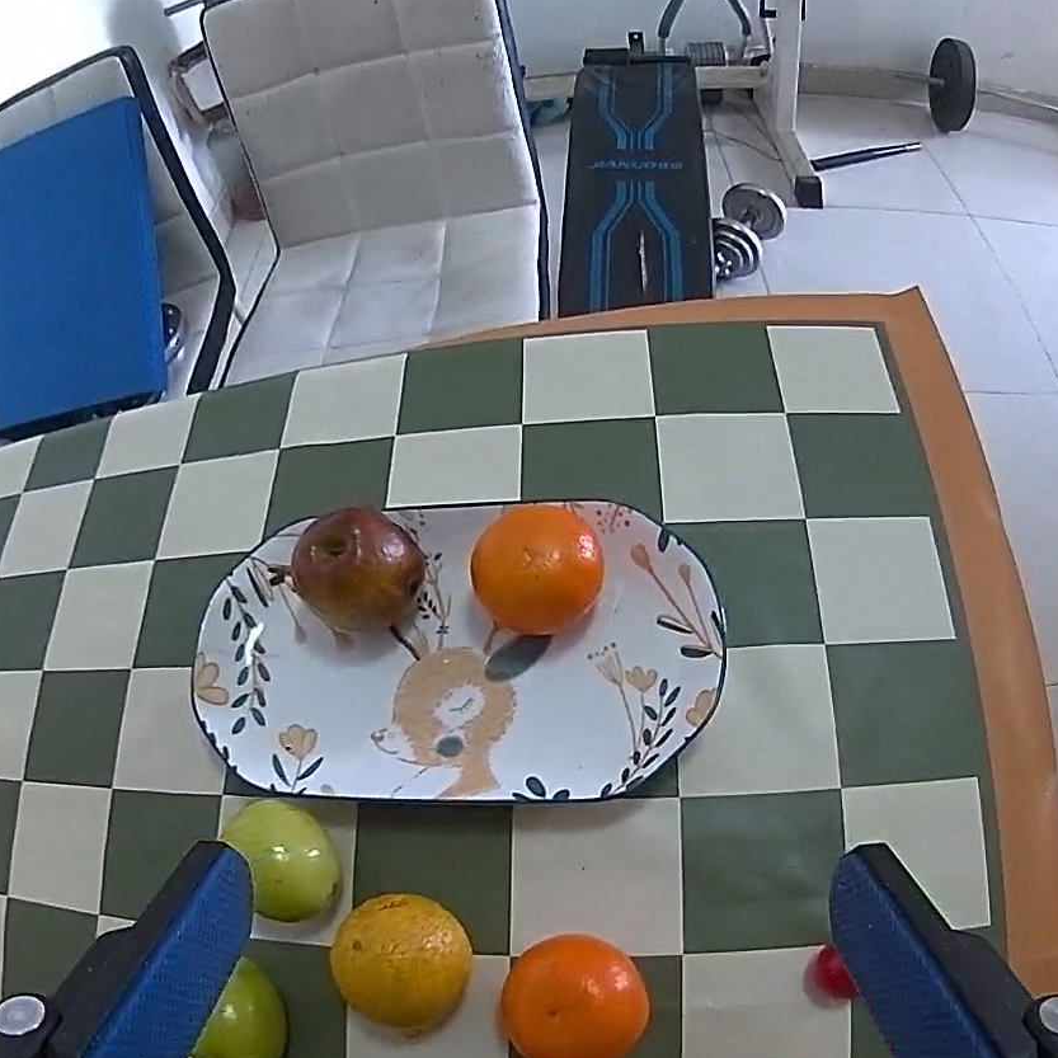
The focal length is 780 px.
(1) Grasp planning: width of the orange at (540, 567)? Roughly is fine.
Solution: approximately 0.06 metres
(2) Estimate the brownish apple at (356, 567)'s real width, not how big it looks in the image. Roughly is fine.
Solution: approximately 0.07 metres
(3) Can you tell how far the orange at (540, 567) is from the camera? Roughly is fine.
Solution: approximately 0.36 metres
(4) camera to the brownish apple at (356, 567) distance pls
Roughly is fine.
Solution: approximately 0.36 metres
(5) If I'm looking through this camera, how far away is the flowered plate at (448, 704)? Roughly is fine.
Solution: approximately 0.39 metres
